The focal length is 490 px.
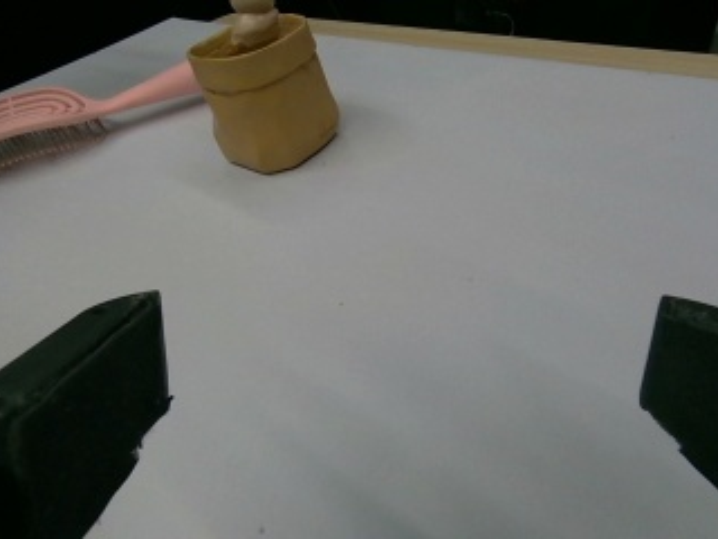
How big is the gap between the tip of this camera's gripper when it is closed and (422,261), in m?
0.13

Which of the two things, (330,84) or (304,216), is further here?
(330,84)

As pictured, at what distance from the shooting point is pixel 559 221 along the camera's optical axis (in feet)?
0.81

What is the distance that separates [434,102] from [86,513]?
34.7cm

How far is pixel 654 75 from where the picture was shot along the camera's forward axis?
343mm

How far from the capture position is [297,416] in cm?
18.8

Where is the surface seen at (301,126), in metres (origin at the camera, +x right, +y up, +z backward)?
(-0.036, 0.090, -0.309)

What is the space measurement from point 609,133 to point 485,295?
15.6 cm

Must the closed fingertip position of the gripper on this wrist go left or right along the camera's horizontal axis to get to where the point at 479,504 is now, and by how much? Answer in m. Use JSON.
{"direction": "right", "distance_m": 0.031}

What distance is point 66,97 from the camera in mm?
404

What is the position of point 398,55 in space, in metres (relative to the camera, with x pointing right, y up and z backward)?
(0.036, 0.193, -0.439)

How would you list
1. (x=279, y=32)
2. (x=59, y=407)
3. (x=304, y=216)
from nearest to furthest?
(x=59, y=407) → (x=304, y=216) → (x=279, y=32)

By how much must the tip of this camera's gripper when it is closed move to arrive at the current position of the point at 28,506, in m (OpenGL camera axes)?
(-0.046, -0.021, 0.057)

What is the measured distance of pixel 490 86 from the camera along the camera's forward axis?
36.7 cm

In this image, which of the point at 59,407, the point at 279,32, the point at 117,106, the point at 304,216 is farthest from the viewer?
the point at 117,106

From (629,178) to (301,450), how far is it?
0.22 meters

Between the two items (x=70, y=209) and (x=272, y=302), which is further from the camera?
(x=70, y=209)

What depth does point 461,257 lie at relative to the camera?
0.783 ft

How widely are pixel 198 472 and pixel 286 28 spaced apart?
0.879ft

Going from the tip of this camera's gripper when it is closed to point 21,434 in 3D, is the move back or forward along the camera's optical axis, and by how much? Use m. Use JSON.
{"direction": "back", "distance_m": 0.058}

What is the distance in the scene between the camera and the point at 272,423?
0.19 meters

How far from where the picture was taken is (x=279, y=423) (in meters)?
0.19

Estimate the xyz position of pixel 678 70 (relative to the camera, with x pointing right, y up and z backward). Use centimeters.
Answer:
(24.8, 15.4, -37.8)

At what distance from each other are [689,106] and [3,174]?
499 mm

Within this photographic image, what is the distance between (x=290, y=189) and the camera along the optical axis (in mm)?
304

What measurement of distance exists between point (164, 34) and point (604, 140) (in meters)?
0.55

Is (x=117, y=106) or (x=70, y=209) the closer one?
(x=70, y=209)
